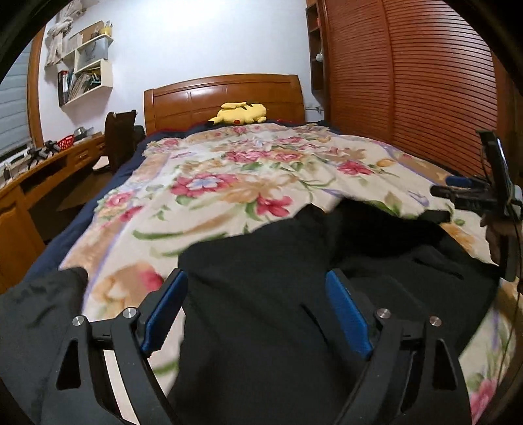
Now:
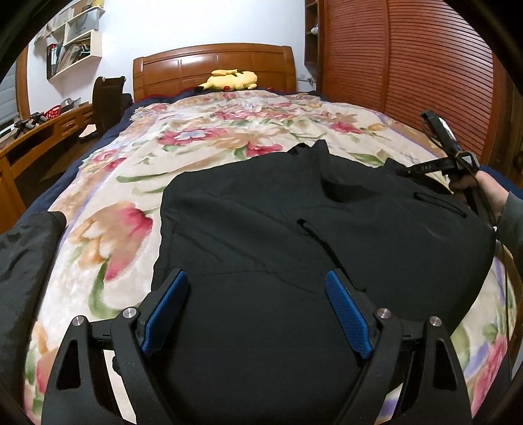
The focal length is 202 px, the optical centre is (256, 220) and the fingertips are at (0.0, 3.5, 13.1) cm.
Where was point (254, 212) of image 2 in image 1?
[262, 298]
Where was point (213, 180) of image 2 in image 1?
[224, 256]
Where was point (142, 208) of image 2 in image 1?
[161, 273]
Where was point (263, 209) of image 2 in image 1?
[271, 292]
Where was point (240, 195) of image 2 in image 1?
[249, 273]
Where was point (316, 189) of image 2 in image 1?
[321, 263]
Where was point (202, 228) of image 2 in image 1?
[217, 310]
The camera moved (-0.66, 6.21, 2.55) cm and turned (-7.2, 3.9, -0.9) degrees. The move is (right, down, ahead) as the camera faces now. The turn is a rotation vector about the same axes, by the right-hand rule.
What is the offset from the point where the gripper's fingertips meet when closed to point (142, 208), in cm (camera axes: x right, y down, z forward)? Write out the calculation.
In image 1: (161, 273)
Lens distortion: too large to triangulate
Depth by eye ≈ 25.7 cm
Right of the camera ≈ -16.4 cm
Down from the camera ≈ -1.7 cm
Offset = (right, down, depth) - fingertips = (-16.4, -1.7, 25.7) - (0.0, 3.5, 13.1) = (-16.4, -5.2, 12.6) cm
Between the fingers? no
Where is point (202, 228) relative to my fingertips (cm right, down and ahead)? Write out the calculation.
In image 1: (217, 310)
Lens distortion: too large to triangulate
Depth by eye ≈ 17.3 cm
Right of the camera ≈ -4.8 cm
Down from the camera ≈ 0.7 cm
Offset = (right, down, depth) - fingertips = (-4.8, 0.7, 17.3) - (0.0, 3.5, 13.1) = (-4.8, -2.8, 4.2) cm
Between the fingers? no
